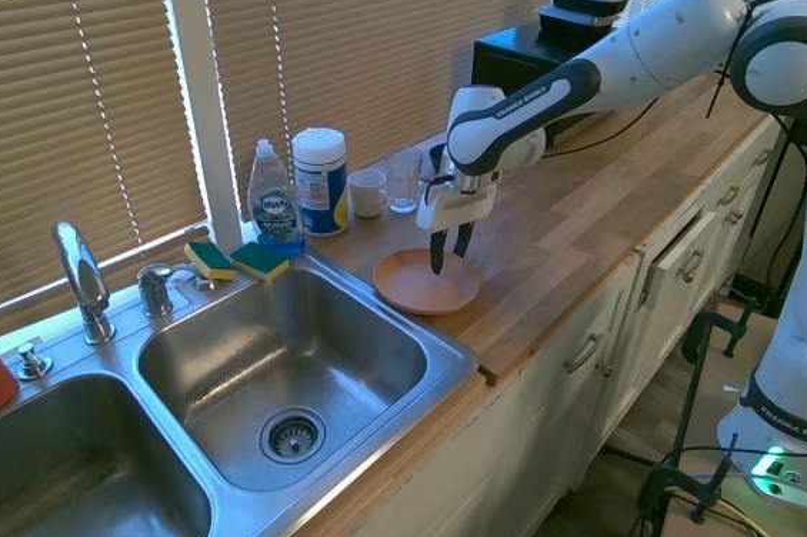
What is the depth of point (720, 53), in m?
0.697
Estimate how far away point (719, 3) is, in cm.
67.0
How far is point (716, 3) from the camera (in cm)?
67.1
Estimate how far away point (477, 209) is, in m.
1.085
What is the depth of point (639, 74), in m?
0.739
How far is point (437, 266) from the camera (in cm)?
106.3
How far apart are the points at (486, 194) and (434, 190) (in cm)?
15.7
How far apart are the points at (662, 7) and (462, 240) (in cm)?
53.7
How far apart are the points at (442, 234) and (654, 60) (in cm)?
45.5
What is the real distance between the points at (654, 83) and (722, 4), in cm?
11.3
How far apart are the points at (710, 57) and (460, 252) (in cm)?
54.9
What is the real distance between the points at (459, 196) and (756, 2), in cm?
50.7
